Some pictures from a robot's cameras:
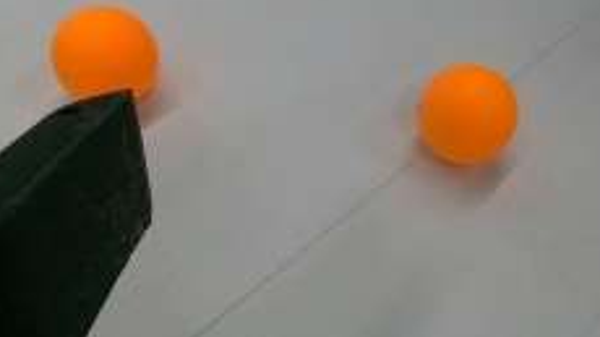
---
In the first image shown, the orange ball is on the right.
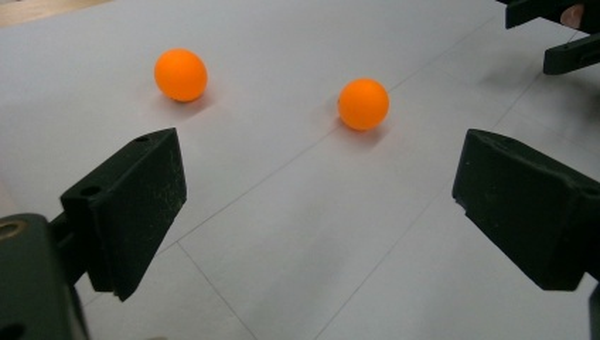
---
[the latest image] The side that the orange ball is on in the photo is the left.
